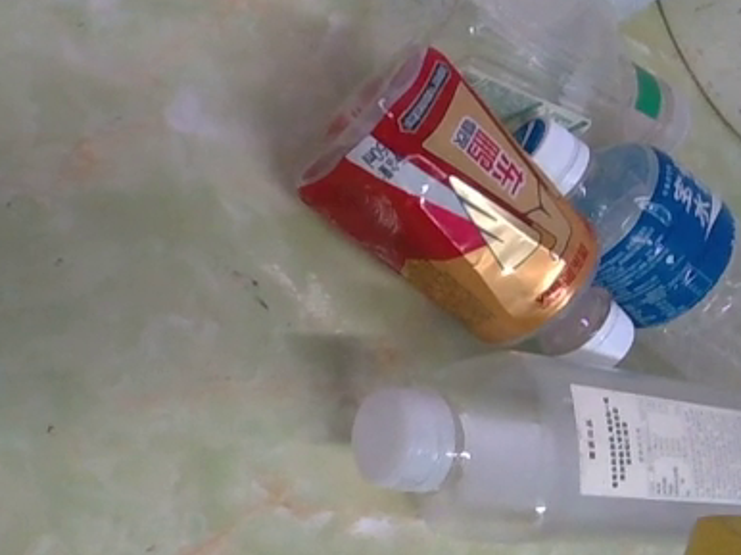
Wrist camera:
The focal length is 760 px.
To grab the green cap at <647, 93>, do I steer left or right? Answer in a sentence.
Aligning the TCP with the green cap at <647, 93> requires a shift to the right.
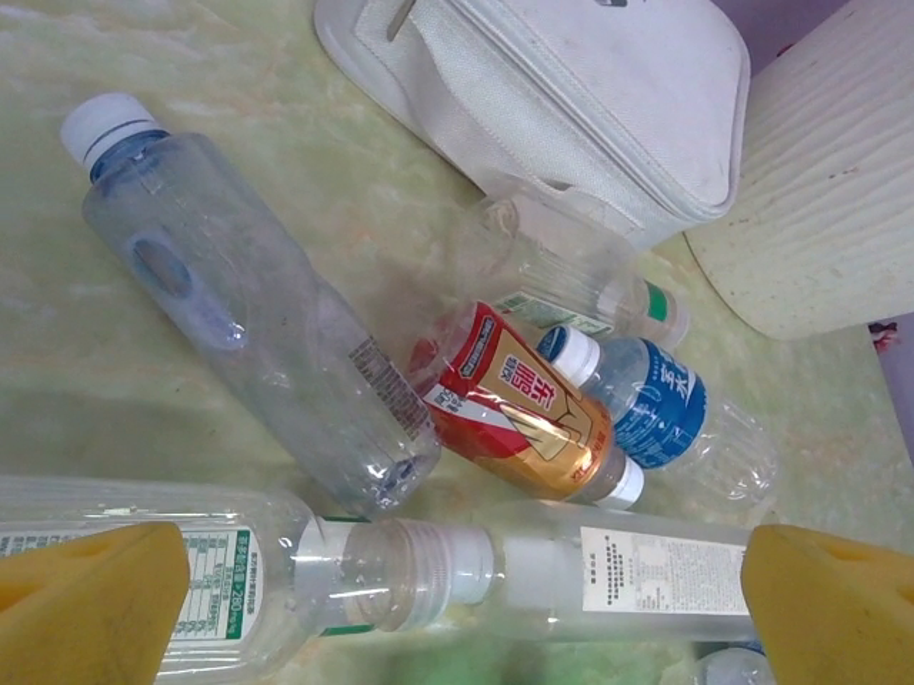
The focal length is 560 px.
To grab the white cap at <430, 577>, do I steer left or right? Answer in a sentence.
Aligning the TCP with the white cap at <430, 577> requires a shift to the left.
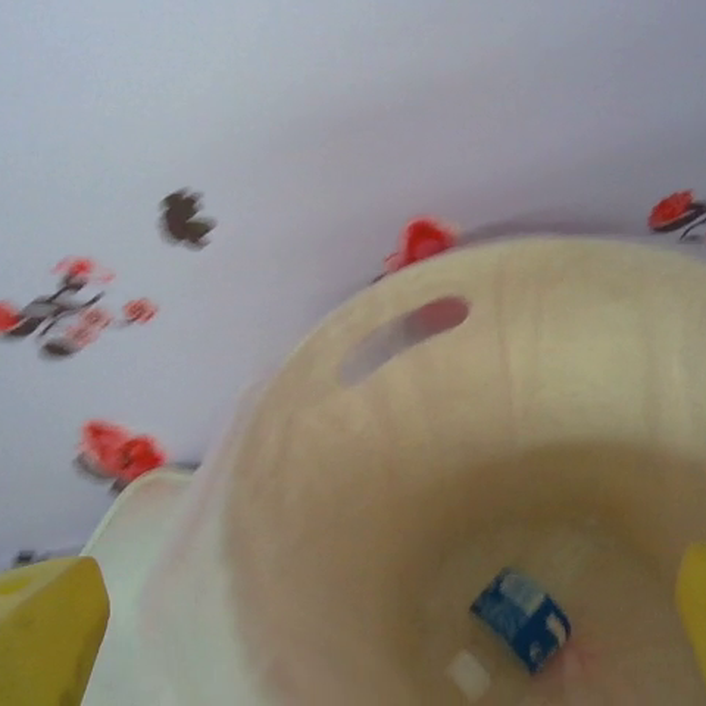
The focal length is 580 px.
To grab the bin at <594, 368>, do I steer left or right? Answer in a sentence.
Aligning the TCP with the bin at <594, 368> requires a shift to the right.
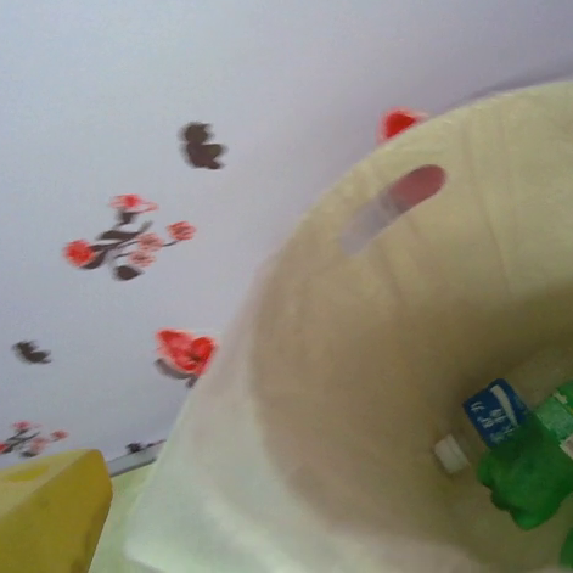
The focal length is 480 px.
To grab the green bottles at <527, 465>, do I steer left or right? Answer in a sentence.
Aligning the TCP with the green bottles at <527, 465> requires a shift to the right.
